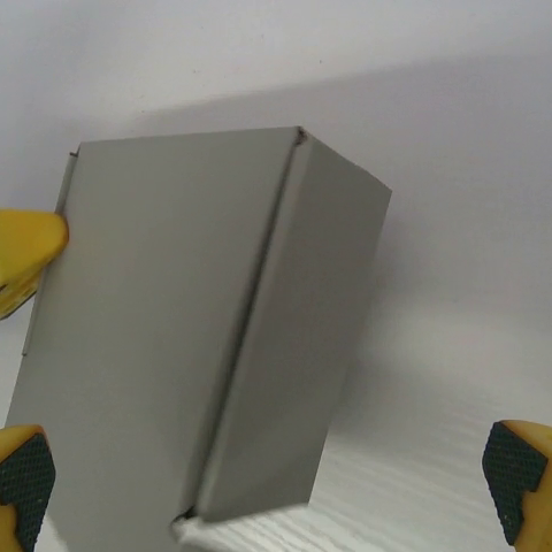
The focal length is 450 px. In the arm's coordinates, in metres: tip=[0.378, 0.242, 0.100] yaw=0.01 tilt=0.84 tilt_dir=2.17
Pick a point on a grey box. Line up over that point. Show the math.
Grey box: at (201, 301)
Spot straight below the gripper: (383, 415)
Offset right in the picture: about -0.025 m
Offset up in the picture: about 0.034 m
Picture right, in the arm's axes = (cos(yaw), sin(yaw)) = (cos(0.01), sin(0.01)) = (1.000, 0.010)
Picture up, in the arm's axes = (-sin(yaw), cos(yaw)) = (-0.010, 1.000)
Move = offset right * picture right + offset up * picture up = -0.025 * (1.000, 0.010) + 0.034 * (-0.010, 1.000) = (-0.025, 0.034) m
Target = tip + move = (0.378, 0.242) + (-0.025, 0.034) = (0.353, 0.276) m
Length of the move = sqrt((-0.025)^2 + 0.034^2) = 0.042 m
Lined up before moving (within 0.02 m)? 0.042 >= 0.02, so no
